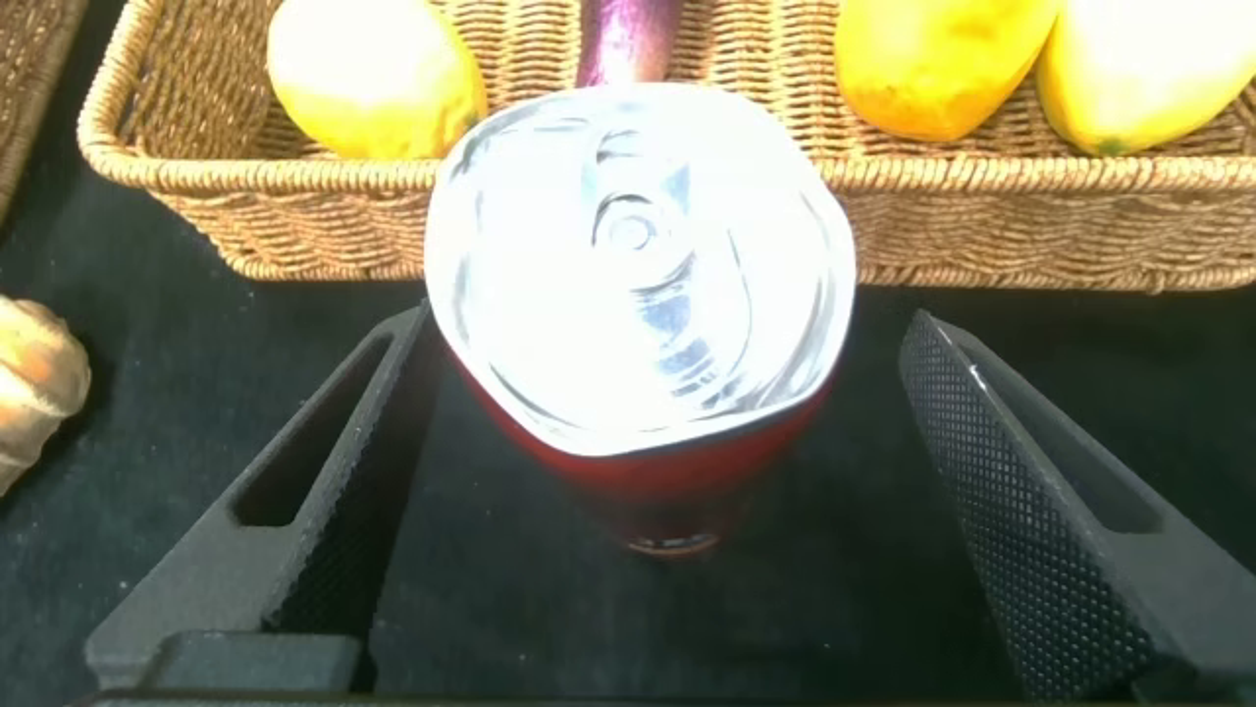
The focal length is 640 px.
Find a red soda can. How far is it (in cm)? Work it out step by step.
Location: (638, 354)
Edge pixels: (432, 305), (848, 222)
Size in the image = sqrt((848 - 432)^2 + (305 - 222)^2) = 424 px
Real size: about 5.5 cm
Depth = focal length * real size / size in the image = 640 * 5.5 / 424 = 8.3 cm
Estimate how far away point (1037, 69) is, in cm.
21.9
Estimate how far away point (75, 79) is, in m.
0.305
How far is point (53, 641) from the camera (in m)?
0.214
